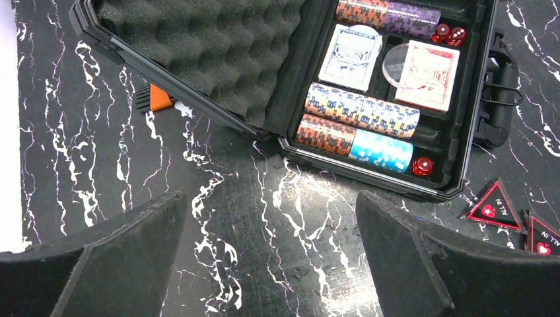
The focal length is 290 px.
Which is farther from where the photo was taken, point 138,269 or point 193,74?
point 193,74

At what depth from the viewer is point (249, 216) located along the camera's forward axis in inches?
14.56

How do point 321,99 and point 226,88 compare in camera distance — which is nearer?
point 226,88

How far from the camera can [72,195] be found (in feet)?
1.303

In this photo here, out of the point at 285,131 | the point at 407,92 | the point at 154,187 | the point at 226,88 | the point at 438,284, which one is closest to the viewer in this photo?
the point at 438,284

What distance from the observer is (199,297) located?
1.146 ft

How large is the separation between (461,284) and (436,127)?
347mm

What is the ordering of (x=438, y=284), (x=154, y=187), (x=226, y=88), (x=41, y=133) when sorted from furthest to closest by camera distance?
(x=41, y=133) → (x=154, y=187) → (x=226, y=88) → (x=438, y=284)

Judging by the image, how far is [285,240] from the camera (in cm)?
35.8

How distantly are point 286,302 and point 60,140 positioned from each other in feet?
1.307

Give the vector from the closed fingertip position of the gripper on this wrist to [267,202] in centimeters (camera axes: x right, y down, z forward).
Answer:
(-0.7, 3.6, 22.3)

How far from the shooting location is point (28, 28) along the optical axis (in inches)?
18.97

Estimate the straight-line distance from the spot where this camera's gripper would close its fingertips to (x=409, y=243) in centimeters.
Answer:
7.5

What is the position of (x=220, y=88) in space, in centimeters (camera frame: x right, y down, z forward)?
(-5.6, -7.6, 29.8)

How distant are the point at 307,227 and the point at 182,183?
177 mm

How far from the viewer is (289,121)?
33.9 centimetres

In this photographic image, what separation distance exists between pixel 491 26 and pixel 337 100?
21.6 centimetres

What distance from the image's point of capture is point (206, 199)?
1.248ft

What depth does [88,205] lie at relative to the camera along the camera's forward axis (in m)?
0.391

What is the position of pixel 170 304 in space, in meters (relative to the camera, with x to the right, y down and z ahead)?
(-0.130, 0.177, 0.350)

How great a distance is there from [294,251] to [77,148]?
0.347 m

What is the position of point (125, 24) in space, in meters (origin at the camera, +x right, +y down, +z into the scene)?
(-0.119, -0.109, 0.225)

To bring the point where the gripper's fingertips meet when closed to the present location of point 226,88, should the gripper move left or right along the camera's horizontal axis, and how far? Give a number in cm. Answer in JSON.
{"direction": "left", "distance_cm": 4.9}

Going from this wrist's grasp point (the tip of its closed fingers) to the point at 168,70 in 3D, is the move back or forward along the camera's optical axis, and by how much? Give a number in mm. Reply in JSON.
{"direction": "forward", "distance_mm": 92}

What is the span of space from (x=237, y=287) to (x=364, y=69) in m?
0.323

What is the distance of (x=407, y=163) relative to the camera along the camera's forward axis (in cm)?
32.6

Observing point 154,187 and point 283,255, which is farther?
point 154,187
